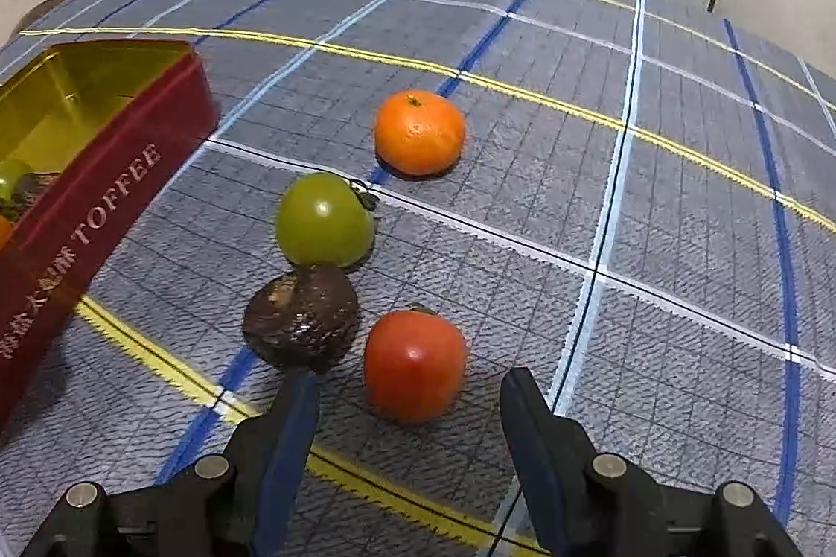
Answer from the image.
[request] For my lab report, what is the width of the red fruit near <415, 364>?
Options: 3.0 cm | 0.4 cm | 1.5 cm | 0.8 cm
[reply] 3.0 cm
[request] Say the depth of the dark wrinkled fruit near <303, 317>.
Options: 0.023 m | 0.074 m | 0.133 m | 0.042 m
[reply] 0.133 m
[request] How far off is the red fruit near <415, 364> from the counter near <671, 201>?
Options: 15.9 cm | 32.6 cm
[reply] 15.9 cm
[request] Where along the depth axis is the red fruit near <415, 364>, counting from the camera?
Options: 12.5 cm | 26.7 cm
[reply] 12.5 cm
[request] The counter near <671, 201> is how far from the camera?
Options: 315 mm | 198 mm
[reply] 198 mm
